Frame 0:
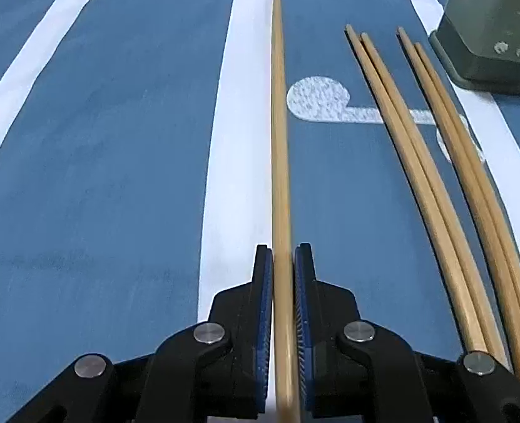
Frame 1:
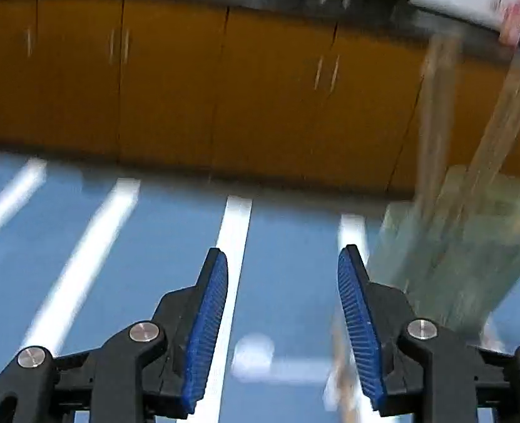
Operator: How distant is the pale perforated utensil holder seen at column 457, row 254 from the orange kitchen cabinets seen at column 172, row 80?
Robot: Close to 128.6 cm.
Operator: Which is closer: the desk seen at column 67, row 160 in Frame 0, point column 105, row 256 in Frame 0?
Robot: point column 105, row 256 in Frame 0
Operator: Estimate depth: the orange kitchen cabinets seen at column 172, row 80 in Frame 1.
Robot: I'd estimate 133.5 cm.
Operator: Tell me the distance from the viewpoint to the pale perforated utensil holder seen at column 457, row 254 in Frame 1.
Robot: 24.8 cm from the camera.
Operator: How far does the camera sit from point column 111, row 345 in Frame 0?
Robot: 11.6 cm from the camera.
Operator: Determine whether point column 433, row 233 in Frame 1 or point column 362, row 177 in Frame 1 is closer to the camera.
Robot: It's point column 433, row 233 in Frame 1.
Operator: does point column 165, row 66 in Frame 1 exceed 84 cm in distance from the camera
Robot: yes
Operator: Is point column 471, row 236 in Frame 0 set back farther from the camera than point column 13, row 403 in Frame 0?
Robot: yes
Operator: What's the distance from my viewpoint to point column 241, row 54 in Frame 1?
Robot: Roughly 128.1 cm from the viewpoint.
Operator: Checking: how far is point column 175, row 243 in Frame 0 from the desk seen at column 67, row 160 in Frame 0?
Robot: About 6.4 cm.
